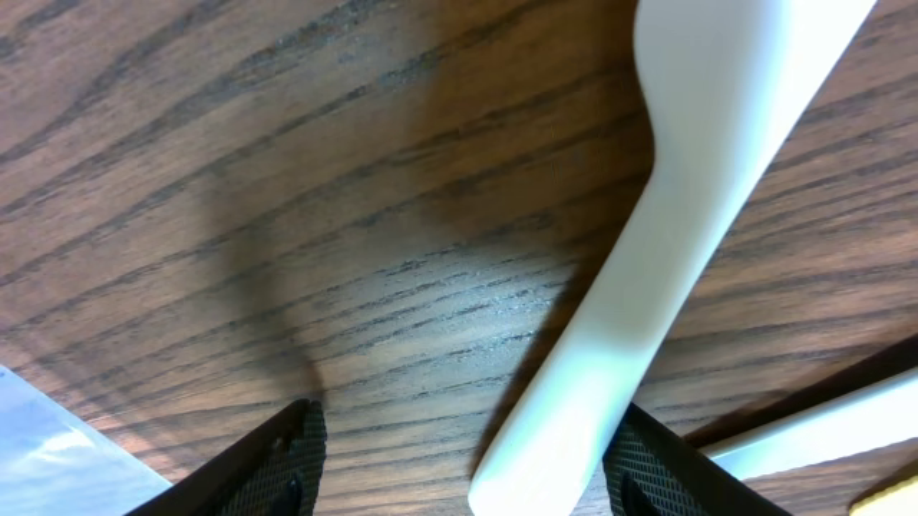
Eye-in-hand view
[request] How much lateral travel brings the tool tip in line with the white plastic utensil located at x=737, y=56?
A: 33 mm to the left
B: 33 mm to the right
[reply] B
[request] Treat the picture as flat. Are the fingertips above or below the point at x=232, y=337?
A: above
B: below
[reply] B
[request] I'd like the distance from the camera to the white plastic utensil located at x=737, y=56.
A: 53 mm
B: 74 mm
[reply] A
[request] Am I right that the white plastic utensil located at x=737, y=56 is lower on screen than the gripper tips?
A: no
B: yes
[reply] A
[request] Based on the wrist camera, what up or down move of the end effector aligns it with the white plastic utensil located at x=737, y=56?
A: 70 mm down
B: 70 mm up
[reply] B
